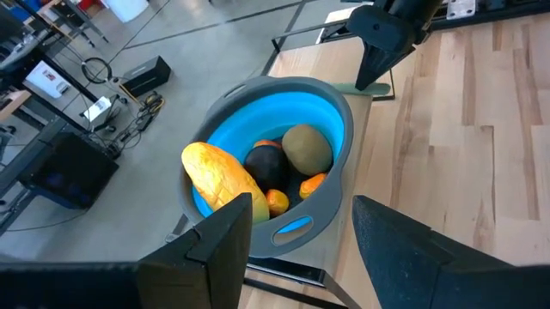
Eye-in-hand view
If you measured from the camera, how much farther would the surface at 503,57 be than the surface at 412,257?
I'd say 43.2 centimeters.
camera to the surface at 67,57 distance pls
Depth: 365.0 centimeters.
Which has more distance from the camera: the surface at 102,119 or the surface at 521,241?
The surface at 102,119 lies farther out.
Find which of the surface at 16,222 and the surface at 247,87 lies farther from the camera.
The surface at 16,222 is deeper.
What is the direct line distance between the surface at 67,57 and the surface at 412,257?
I get 475.7 centimeters.
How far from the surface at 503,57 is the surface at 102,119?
Estimated: 328.8 centimeters.
